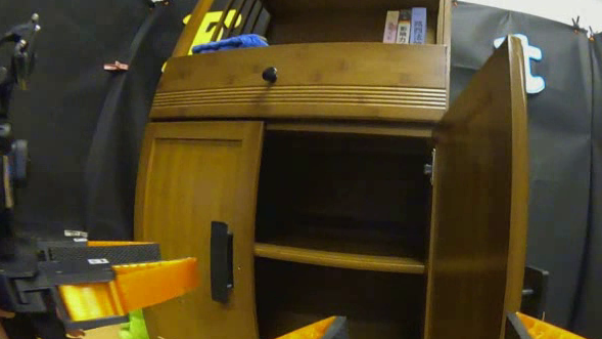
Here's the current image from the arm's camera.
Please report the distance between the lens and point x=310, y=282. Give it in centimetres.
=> 87.0 centimetres
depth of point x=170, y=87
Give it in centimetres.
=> 62.6 centimetres
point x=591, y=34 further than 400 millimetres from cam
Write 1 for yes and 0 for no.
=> 1
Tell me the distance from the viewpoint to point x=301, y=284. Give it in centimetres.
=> 87.3 centimetres
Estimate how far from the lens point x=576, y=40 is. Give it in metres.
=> 0.903 metres
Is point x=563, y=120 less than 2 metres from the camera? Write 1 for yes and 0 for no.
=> 1
